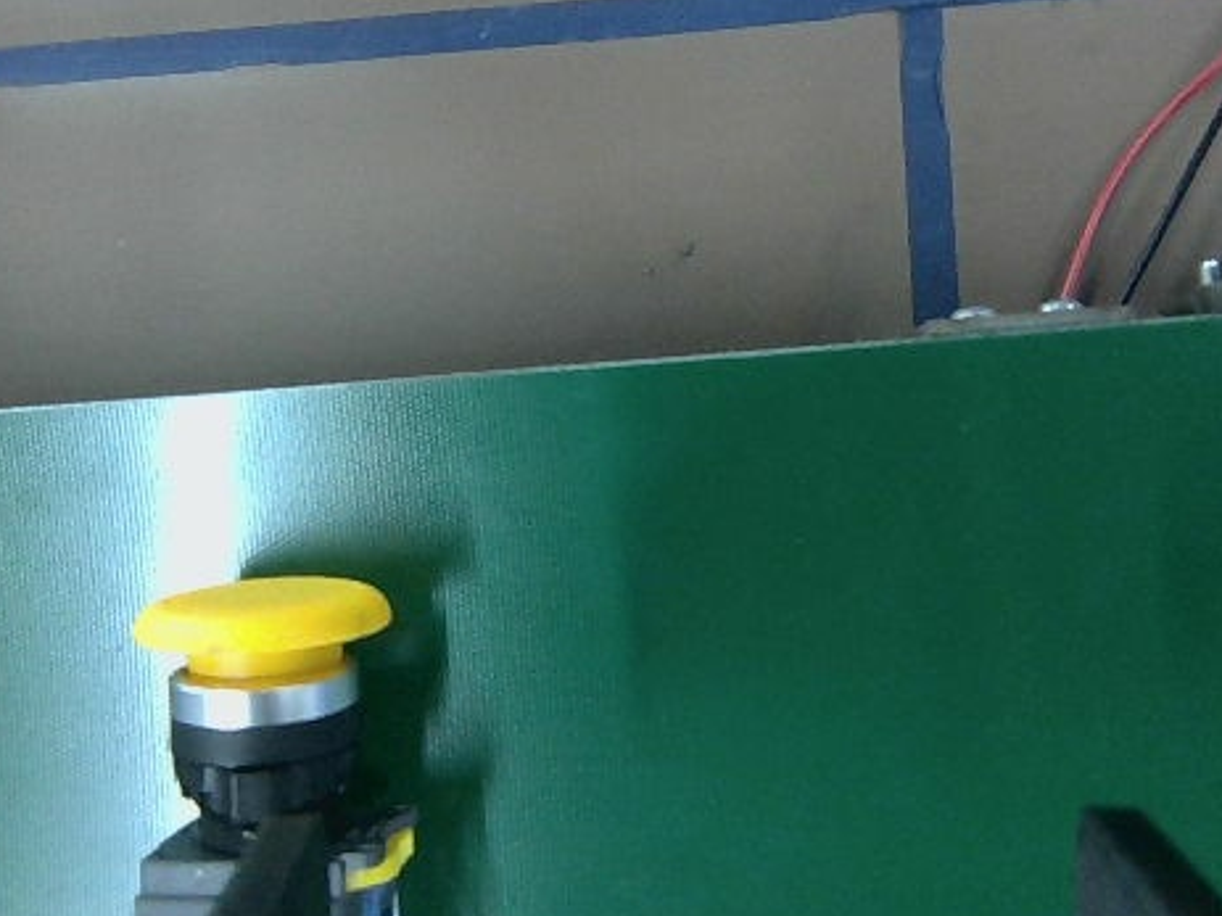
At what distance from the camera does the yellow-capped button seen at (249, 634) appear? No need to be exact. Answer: 196 mm
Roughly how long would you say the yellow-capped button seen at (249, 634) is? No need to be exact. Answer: 40 mm
